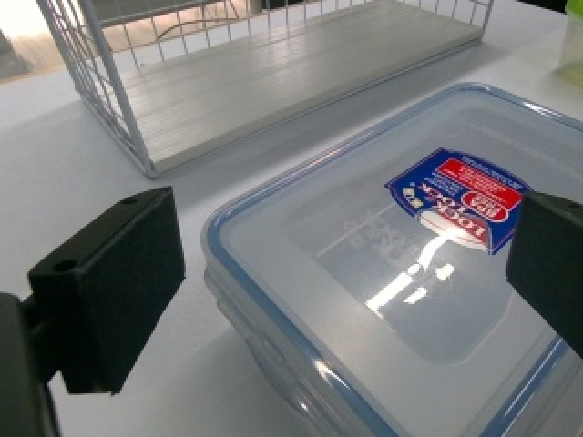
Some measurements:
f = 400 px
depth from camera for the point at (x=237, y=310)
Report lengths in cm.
13.8 cm

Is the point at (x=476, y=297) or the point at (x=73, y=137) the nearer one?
the point at (x=476, y=297)

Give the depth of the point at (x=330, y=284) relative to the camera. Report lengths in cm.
13.6 cm

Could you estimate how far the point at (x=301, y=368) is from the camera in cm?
11.9 cm

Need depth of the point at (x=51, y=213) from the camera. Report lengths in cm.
26.3 cm

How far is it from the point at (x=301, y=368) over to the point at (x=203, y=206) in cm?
16.3 cm

